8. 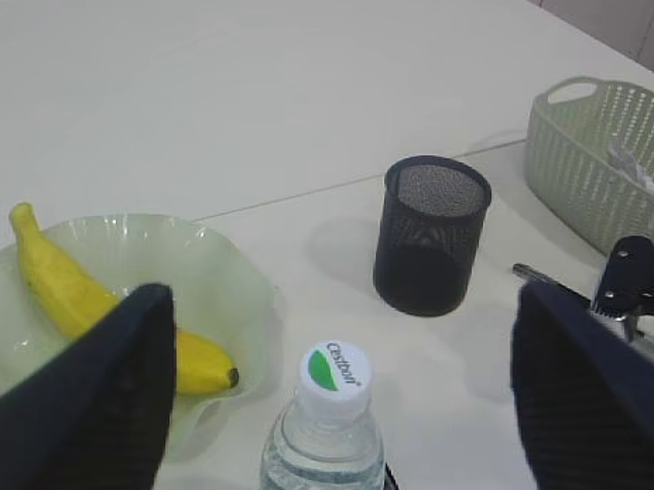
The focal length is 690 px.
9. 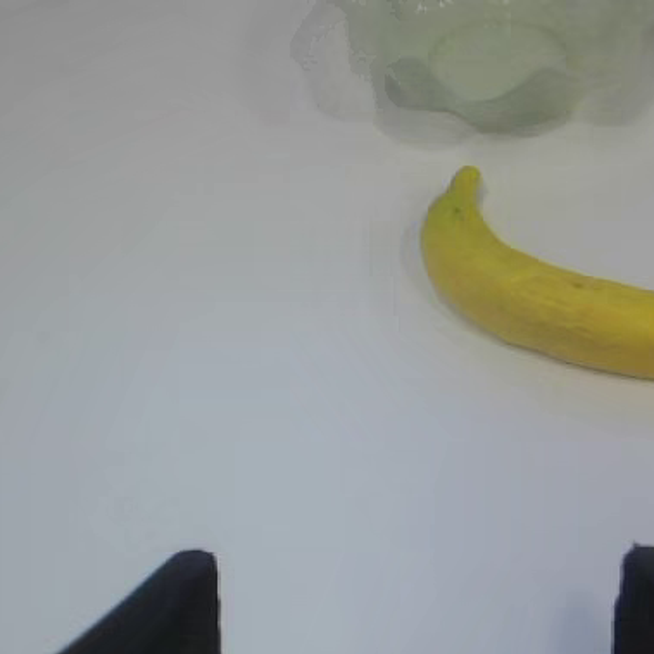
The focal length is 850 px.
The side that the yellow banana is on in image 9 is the right.
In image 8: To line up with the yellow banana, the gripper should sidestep left.
